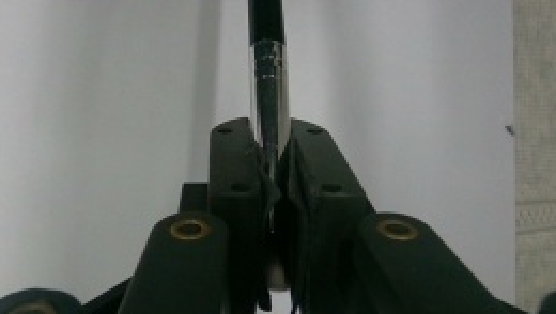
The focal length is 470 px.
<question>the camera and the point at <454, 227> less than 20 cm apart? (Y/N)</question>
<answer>Y</answer>
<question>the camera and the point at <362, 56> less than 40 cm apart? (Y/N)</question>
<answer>Y</answer>
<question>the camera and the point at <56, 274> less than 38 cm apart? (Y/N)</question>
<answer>Y</answer>
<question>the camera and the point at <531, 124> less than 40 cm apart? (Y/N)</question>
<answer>Y</answer>
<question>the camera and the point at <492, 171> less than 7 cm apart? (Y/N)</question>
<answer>N</answer>
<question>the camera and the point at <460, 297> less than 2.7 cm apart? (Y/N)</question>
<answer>N</answer>
